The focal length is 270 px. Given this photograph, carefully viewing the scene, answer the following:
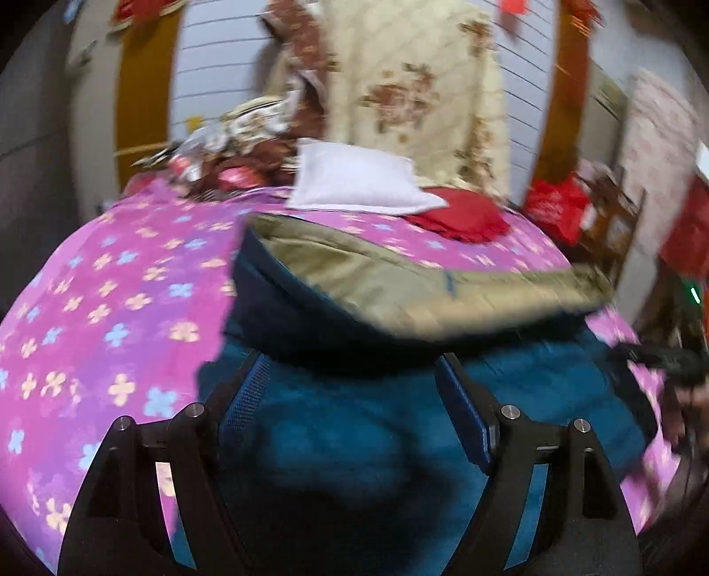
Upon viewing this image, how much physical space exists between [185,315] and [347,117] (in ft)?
2.832

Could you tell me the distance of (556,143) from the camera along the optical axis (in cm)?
101.9

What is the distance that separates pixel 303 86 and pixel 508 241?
84.6 centimetres

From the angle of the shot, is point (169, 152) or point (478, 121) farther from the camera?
point (478, 121)

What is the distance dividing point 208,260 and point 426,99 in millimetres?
946

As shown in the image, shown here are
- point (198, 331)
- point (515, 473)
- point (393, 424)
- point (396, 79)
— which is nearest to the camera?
point (515, 473)

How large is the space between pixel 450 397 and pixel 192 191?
2.928ft

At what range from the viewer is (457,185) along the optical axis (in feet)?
3.032

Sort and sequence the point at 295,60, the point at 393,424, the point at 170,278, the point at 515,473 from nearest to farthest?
the point at 515,473
the point at 393,424
the point at 170,278
the point at 295,60

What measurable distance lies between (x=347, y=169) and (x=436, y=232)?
0.322 meters

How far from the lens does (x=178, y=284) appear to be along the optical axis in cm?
35.4

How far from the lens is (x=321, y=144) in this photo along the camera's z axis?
0.838 metres

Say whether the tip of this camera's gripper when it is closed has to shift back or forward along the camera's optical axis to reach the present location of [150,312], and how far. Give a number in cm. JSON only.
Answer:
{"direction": "forward", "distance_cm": 16.6}

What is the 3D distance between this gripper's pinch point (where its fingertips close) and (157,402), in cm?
21.7

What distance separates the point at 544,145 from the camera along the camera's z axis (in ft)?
3.404

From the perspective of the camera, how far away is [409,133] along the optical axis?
90.0cm

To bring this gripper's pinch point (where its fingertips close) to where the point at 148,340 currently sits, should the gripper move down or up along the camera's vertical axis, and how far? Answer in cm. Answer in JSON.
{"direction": "down", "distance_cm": 2.5}

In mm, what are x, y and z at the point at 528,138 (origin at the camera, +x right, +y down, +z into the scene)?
(919, -790, 1036)

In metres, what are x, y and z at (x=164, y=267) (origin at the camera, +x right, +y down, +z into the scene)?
(-0.315, -0.039, 0.380)

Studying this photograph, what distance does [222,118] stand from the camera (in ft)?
2.417

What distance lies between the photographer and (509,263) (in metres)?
0.598

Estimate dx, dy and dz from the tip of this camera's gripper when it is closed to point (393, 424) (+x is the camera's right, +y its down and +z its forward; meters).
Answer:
(0.027, 0.052, 0.031)

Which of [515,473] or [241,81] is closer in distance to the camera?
[515,473]

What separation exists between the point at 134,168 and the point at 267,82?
1.930 ft

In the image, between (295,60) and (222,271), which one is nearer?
(222,271)

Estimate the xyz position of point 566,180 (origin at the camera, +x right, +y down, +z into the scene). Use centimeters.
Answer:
(115.8, -59.1, 103.9)

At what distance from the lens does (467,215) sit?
2.325 feet
